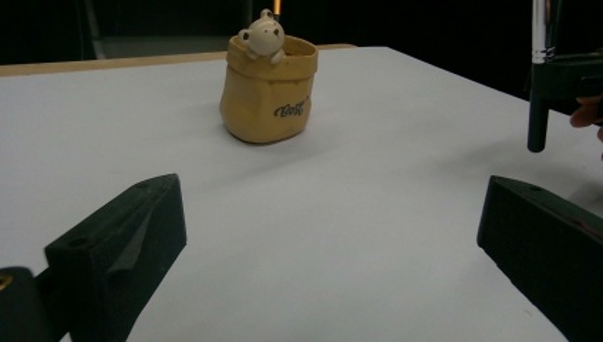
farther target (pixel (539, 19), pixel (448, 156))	Pixel (448, 156).
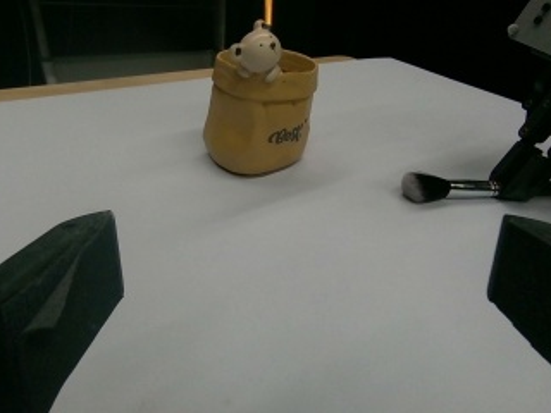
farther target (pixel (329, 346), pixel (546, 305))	Pixel (329, 346).
